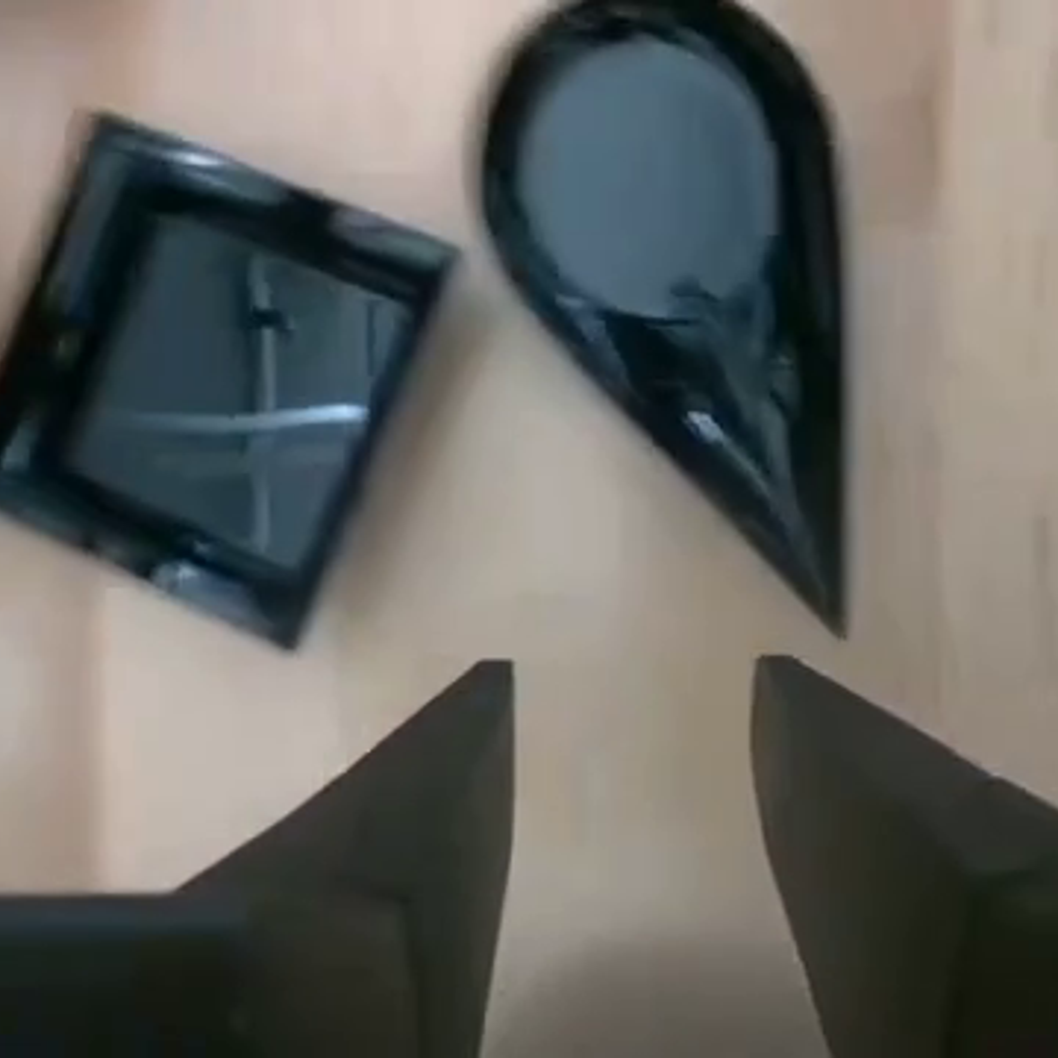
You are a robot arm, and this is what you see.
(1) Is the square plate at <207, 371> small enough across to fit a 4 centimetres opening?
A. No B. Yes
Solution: A
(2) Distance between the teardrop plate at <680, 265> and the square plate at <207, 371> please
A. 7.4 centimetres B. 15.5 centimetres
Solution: A
